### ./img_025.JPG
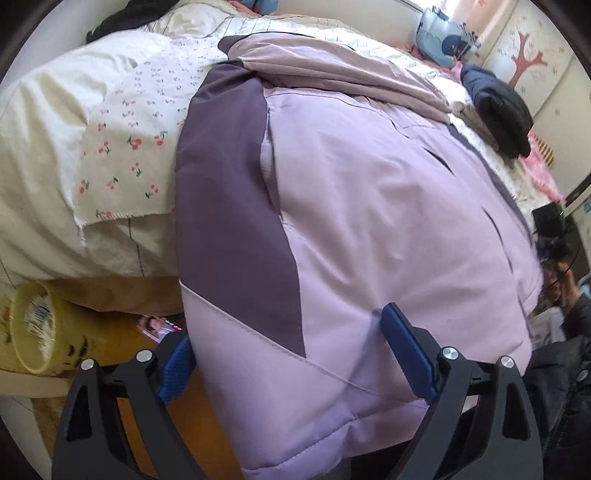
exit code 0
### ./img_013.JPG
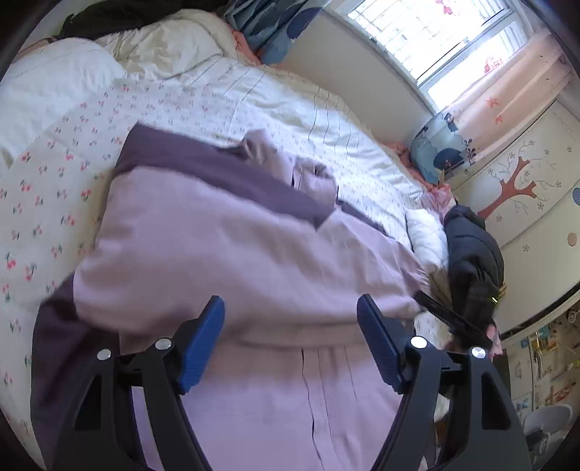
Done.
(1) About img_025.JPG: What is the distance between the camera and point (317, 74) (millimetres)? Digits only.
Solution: 268
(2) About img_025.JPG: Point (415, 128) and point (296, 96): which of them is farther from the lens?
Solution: point (415, 128)
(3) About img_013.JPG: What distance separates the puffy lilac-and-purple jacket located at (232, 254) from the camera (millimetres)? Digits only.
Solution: 170
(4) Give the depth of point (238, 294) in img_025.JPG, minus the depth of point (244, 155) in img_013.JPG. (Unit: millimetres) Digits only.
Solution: -178
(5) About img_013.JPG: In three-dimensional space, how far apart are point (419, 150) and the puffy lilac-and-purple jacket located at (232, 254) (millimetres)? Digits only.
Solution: 1378
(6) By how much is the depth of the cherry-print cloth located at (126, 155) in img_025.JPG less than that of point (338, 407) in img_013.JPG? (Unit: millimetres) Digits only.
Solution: 36
